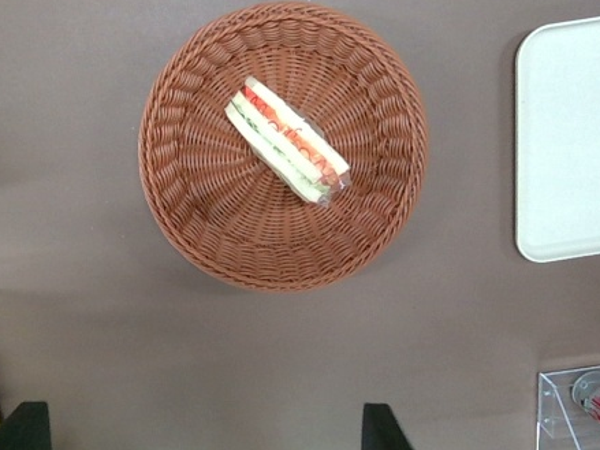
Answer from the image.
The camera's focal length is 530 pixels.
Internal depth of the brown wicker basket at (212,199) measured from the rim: 0.047 meters
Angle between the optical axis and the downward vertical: 17°
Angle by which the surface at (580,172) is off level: 0°
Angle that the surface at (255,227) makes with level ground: 2°
